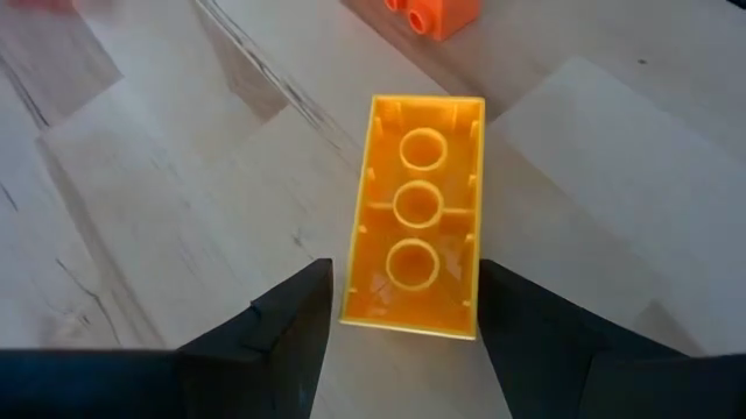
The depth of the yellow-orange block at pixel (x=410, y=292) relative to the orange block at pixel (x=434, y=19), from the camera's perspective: closer.
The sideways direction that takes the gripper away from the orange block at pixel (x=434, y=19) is left.
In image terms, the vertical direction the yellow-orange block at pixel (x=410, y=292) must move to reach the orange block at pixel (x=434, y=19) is up.
